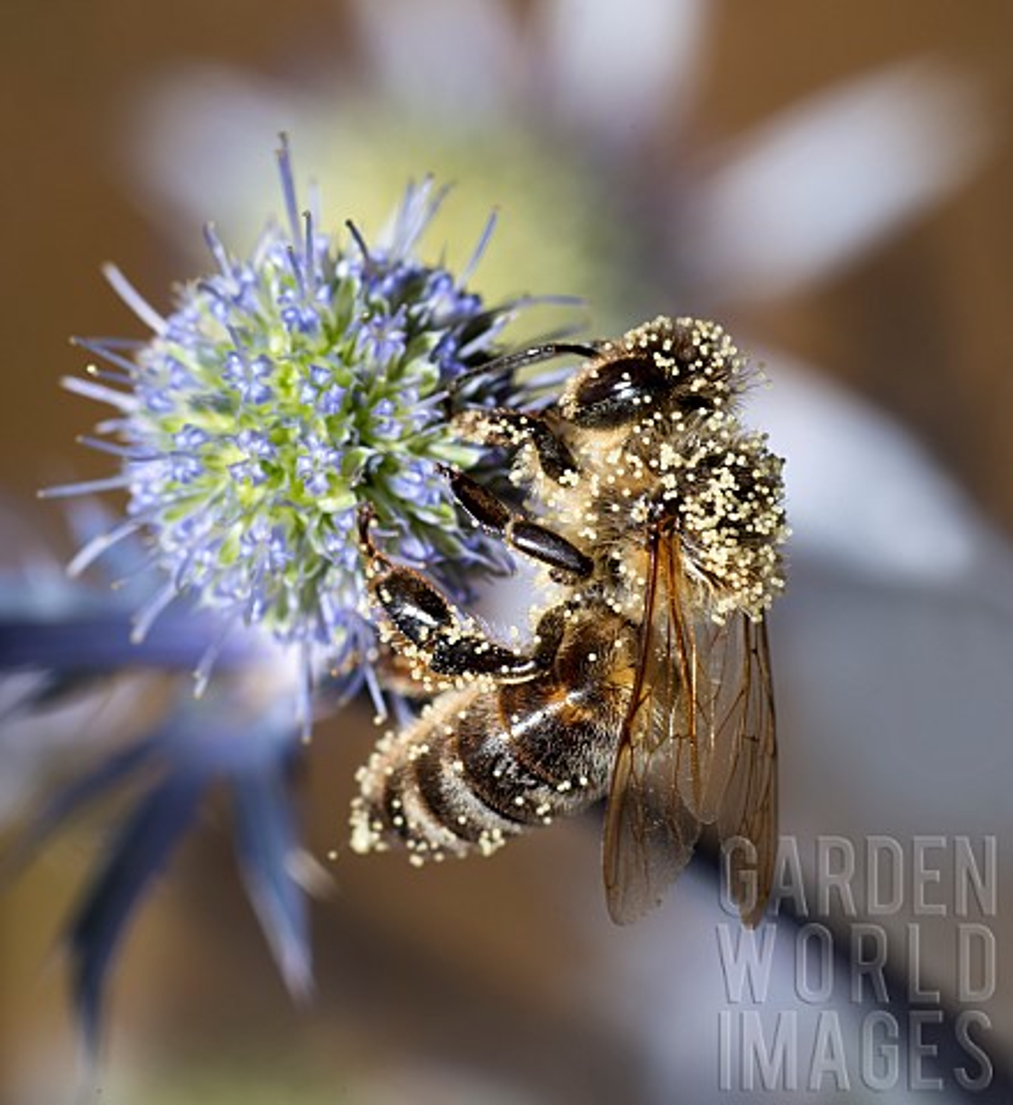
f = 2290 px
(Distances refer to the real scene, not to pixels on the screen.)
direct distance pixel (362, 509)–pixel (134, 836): 1.4 cm
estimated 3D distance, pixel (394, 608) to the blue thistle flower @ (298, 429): 0.6 cm
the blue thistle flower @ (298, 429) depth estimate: 5.3 cm
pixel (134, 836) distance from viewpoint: 6.1 cm
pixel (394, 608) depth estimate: 5.0 cm
